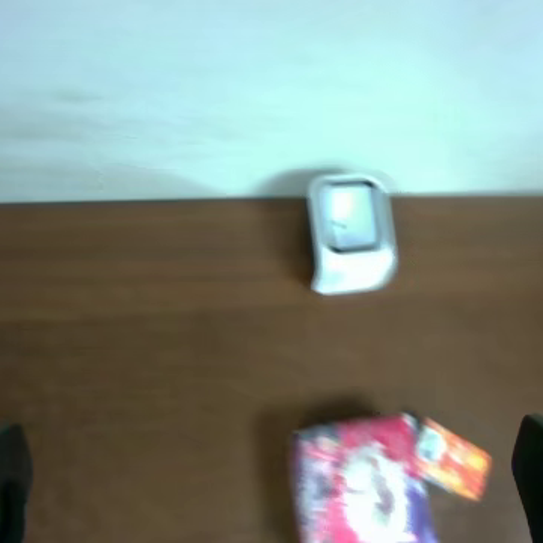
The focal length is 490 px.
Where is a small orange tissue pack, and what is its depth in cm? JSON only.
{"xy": [453, 460], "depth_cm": 51.2}
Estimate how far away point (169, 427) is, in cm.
50.4
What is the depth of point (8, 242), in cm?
55.8
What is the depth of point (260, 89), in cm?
48.0
